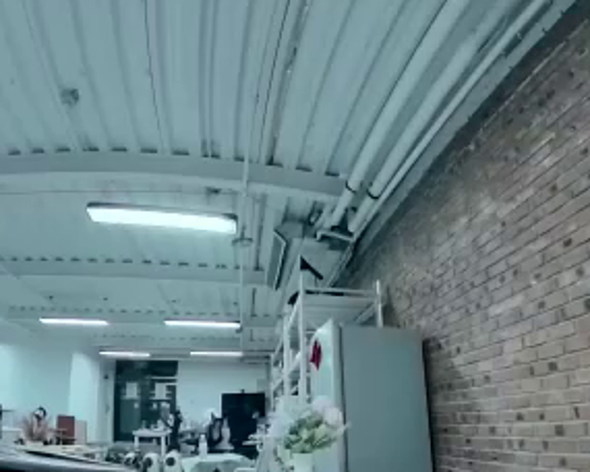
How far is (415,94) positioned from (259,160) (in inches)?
49.69

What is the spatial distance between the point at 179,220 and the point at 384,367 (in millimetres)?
2010

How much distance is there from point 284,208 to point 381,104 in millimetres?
1376

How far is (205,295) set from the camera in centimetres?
450.6

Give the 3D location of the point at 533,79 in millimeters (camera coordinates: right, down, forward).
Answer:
(986, -787, 1168)

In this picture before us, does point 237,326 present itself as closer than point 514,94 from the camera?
No

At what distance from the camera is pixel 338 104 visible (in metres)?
2.15

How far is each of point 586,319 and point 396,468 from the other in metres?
1.16

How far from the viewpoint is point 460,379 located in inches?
50.23

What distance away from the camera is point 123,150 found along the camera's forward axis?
257.4 cm

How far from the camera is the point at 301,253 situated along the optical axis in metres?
3.09

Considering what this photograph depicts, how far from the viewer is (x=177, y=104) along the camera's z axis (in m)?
2.24

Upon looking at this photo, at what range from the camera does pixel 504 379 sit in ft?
3.28

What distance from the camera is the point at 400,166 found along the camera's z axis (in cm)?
198.7

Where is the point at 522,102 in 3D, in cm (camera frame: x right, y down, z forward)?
(96.8, -68.4, 121.9)

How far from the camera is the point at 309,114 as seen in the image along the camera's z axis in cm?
225.0

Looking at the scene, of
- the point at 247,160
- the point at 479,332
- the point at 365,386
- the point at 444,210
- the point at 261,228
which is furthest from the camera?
the point at 261,228

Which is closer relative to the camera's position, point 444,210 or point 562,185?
point 562,185

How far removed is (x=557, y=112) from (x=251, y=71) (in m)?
1.69

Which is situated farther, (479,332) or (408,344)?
(408,344)

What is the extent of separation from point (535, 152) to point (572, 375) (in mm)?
924

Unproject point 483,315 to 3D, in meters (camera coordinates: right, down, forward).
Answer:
(0.848, 0.328, 1.223)

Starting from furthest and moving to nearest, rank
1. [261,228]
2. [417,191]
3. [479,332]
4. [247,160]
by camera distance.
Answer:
[261,228]
[247,160]
[417,191]
[479,332]
